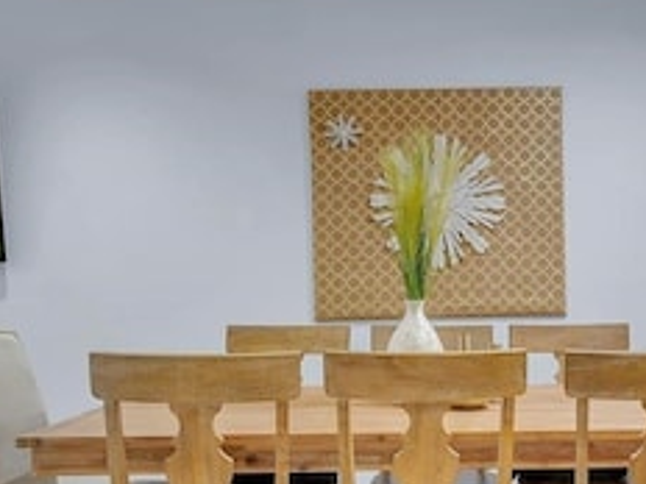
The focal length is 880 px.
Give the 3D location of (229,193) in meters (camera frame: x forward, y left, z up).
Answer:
(3.86, 0.37, 0.20)

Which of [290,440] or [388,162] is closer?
[290,440]

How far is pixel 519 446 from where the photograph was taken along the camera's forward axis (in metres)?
1.98

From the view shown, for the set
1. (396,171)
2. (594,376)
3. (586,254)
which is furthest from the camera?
(586,254)

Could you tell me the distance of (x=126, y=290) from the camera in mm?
3910

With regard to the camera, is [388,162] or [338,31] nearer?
[388,162]

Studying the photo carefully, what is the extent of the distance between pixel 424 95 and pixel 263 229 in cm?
88

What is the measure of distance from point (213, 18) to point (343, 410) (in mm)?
2417

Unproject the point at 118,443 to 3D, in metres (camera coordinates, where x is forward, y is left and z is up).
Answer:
(2.03, 0.43, -0.45)

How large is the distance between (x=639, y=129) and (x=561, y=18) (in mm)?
577

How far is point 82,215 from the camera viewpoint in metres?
3.94

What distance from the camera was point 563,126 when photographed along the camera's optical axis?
364 cm

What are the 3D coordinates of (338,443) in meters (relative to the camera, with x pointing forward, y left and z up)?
(2.00, -0.04, -0.46)

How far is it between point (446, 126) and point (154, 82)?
4.06 feet

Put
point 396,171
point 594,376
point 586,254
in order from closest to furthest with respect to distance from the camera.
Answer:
point 594,376 → point 396,171 → point 586,254

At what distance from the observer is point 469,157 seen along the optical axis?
3.69m

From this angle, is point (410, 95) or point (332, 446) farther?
point (410, 95)

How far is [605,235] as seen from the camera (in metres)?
3.62

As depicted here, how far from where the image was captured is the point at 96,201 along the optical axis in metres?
3.93

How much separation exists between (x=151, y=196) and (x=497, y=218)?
4.77 feet

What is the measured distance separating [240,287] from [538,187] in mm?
1328

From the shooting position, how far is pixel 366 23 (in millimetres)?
3785

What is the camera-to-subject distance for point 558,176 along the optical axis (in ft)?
11.9
